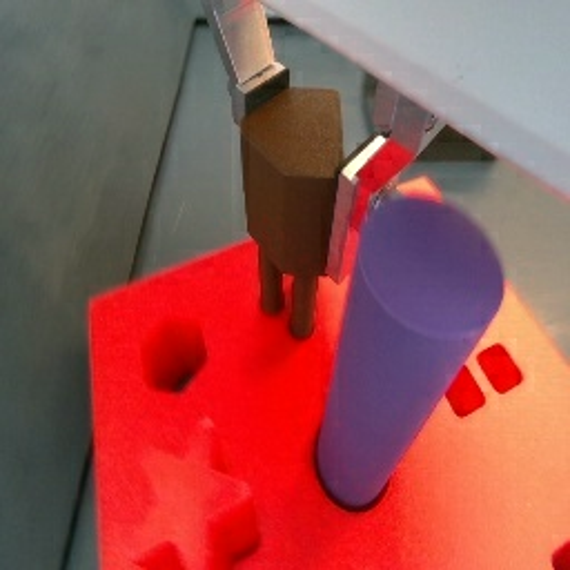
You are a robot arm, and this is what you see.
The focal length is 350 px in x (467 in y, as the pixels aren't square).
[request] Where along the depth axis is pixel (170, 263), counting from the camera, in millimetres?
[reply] Close to 275 millimetres.
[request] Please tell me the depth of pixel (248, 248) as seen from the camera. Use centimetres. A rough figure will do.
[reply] I'd estimate 22 centimetres.
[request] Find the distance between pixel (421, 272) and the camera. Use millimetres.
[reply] About 78 millimetres from the camera.
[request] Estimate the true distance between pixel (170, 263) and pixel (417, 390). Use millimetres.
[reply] The distance is about 228 millimetres.
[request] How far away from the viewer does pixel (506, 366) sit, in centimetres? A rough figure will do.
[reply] 18 centimetres or so.
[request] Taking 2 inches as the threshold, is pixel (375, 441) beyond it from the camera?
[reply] yes
